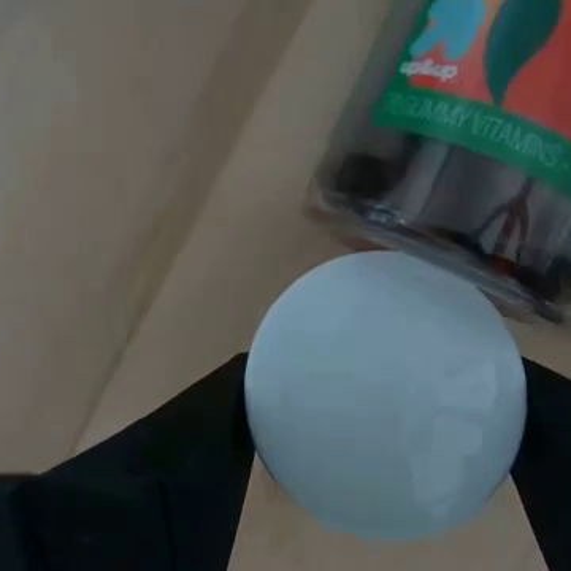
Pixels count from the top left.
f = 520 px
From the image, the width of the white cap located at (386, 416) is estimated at 1.9 inches.
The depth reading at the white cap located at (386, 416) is 3.3 inches.
